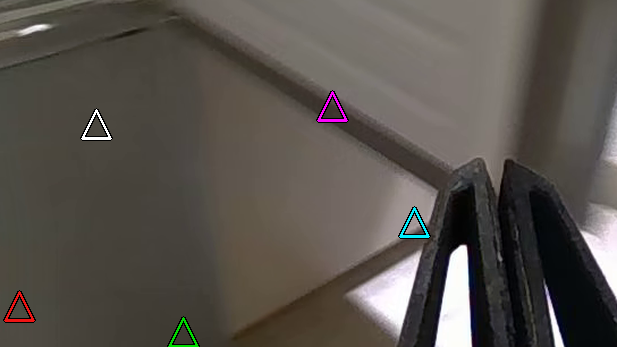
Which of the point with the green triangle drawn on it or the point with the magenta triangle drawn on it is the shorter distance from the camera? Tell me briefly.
Going with the point with the magenta triangle drawn on it.
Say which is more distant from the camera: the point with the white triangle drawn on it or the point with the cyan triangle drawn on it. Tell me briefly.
It would be the point with the cyan triangle drawn on it.
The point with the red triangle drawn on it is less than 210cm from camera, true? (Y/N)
Y.
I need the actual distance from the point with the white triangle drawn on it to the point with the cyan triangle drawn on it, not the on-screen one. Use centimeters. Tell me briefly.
Best guess: 69.6cm.
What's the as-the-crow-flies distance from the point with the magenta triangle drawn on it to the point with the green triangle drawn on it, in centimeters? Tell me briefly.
~59.7cm
